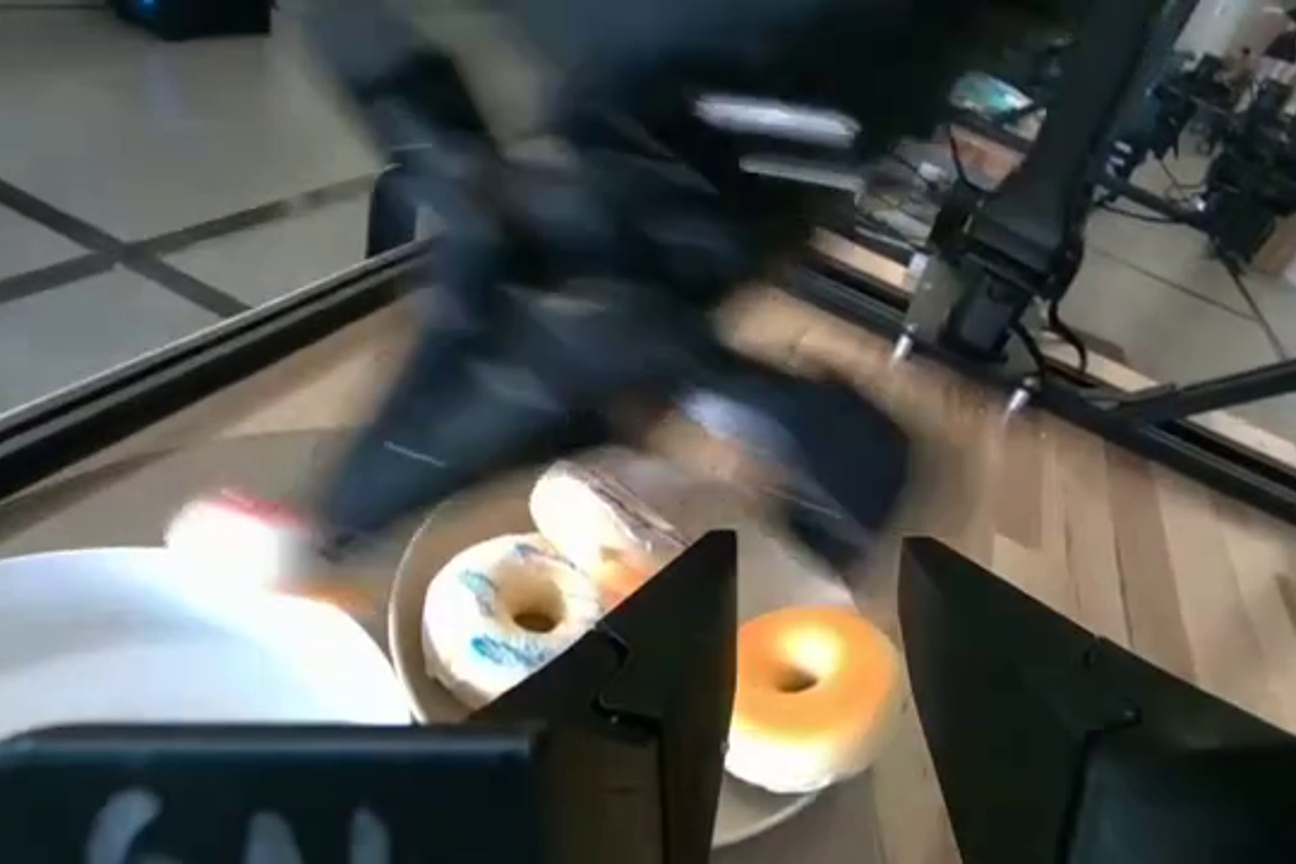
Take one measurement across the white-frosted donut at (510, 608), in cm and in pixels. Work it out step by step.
Physical size ≈ 6.4 cm
Edge pixels: (427, 665), (565, 561)
Apparent size = √((565 - 427)² + (665 - 561)²) = 173 px
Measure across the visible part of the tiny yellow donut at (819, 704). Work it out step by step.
Physical size ≈ 7.2 cm
Edge pixels: (817, 608), (817, 788)
Apparent size = 788 - 608 = 180 px
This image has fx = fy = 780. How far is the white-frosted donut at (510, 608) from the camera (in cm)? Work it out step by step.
Depth = focal length · physical size / apparent size = 780 · 6.4 / 173 = 28.9 cm
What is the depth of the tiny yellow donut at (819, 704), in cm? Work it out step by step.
Depth = focal length · physical size / apparent size = 780 · 7.2 / 180 = 31.2 cm
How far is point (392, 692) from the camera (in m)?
0.272
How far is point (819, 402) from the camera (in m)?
0.152
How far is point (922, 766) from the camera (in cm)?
35.4
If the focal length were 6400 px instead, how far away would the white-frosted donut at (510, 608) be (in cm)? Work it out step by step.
Depth = focal length · physical size / apparent size = 6400 · 6.4 / 173 = 236.8 cm
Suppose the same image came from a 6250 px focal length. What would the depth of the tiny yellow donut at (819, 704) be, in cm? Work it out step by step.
Depth = focal length · physical size / apparent size = 6250 · 7.2 / 180 = 250.0 cm
